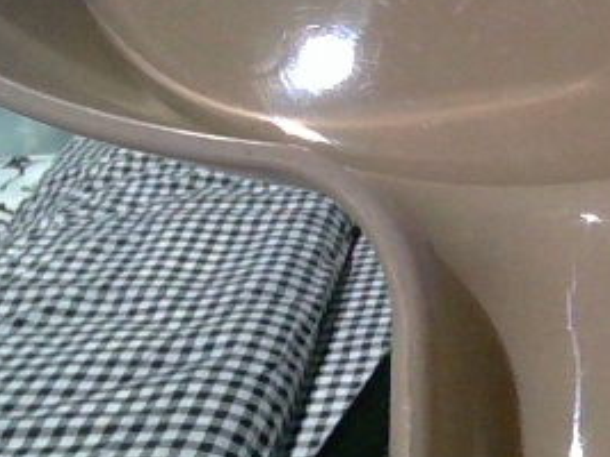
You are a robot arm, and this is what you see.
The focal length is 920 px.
Operator: The point at (387, 426) is how far from the camera in cm? Round it.
Robot: Around 8 centimeters
Operator: Could you tell me how far apart the point at (579, 373) and the point at (387, 426) really are in cm? Round it.
Robot: Around 2 centimeters
Operator: Kindly provide the distance between the point at (174, 291) and the point at (499, 135). (Unit: cm) Round it.
Robot: Around 84 centimeters
Operator: How much distance separates the camera from the point at (382, 81) in cm? Round it.
Robot: Around 16 centimeters
Operator: which of the point at (339, 343) and the point at (154, 229) does the camera see from farther away
Robot: The point at (154, 229)
Operator: Give the 3D distance separating the point at (154, 229) and the point at (339, 343). (Unit: cm) Round it.
Robot: Around 32 centimeters
Operator: Depth estimate for the point at (499, 135), please. (Unit: cm) Round it.
Robot: Around 15 centimeters
